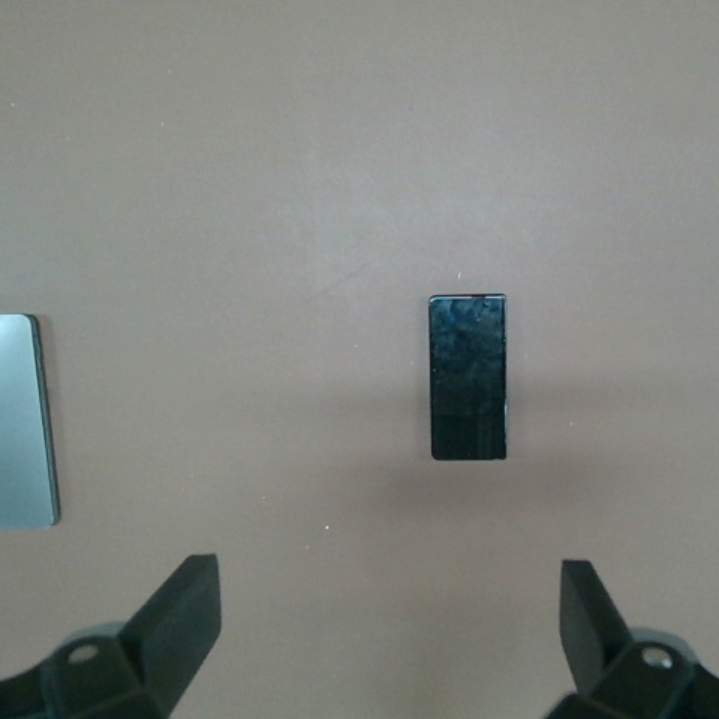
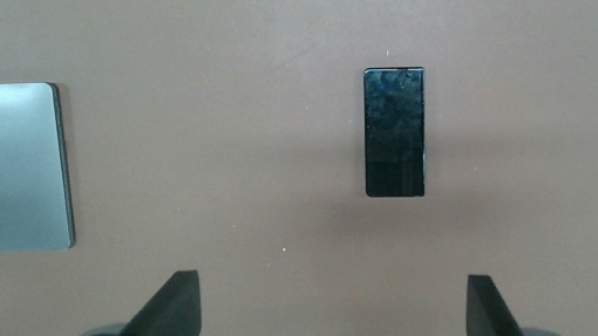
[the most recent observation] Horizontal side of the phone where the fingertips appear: left
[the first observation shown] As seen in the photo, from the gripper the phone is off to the right.
